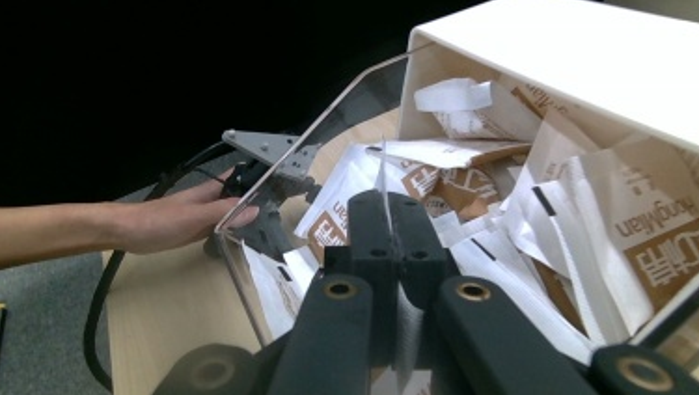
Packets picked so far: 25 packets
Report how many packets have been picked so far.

25 packets

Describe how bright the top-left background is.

Very dark, almost black

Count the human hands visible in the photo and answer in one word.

One

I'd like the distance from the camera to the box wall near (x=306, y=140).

6.8 inches.

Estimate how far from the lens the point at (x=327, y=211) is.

Somewhere near 6.9 inches.

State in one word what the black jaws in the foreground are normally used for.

Gripping

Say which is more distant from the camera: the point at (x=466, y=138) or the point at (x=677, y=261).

The point at (x=466, y=138) is deeper.

